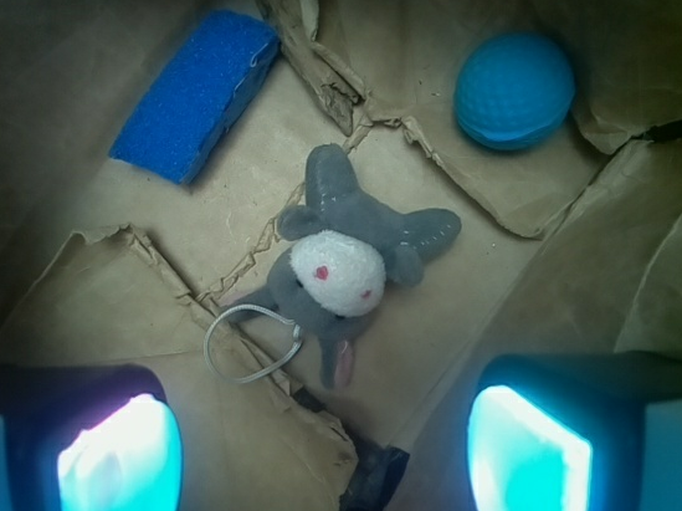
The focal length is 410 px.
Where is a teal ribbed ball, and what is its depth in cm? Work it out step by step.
Position in the image: (512, 91)
Edges: (455, 92), (575, 92)
Size in the image = 575 - 455 = 120 px
Actual size ~ 3.9 cm
Distance from the camera = focal length * actual size / size in the image = 410 * 3.9 / 120 = 13.3 cm
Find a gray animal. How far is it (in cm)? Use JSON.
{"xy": [347, 261], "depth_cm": 12.5}
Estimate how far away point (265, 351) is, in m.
0.162
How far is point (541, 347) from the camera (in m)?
0.122
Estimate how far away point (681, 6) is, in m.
0.083
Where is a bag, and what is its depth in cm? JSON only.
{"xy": [465, 306], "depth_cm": 16.3}
